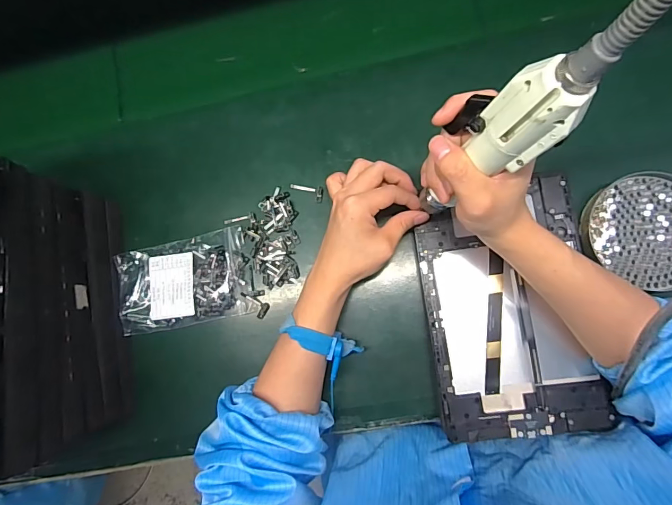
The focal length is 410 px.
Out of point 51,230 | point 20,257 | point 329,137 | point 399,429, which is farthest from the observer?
point 329,137

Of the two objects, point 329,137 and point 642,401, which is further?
point 329,137

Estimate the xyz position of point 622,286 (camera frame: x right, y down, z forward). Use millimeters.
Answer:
(230, 27, 327)

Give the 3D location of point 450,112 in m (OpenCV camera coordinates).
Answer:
(0.077, -0.094, 0.277)

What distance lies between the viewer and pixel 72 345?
0.38 meters

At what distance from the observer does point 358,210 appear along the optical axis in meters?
0.37

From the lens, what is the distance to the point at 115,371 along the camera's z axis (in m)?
0.43

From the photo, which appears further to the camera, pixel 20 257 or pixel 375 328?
pixel 375 328

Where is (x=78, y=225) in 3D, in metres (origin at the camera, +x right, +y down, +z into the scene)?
(-0.266, -0.028, 0.423)

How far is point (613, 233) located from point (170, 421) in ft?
1.66

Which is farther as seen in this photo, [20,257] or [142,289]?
[142,289]

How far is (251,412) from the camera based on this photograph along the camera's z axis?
35.8 cm

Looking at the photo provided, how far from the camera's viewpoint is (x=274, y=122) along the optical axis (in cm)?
47.4

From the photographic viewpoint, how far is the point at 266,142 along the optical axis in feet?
1.55

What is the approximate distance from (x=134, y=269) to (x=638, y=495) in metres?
0.49

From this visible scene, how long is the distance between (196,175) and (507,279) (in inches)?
14.30

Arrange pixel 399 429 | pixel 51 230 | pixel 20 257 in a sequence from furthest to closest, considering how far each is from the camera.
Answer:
pixel 399 429 → pixel 51 230 → pixel 20 257

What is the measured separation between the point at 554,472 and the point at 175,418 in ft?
1.24

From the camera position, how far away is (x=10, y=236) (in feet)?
1.06

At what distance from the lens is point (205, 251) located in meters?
0.46

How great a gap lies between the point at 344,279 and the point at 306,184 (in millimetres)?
133

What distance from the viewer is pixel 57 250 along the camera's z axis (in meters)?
0.38

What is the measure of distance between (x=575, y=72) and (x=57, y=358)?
43.2 centimetres
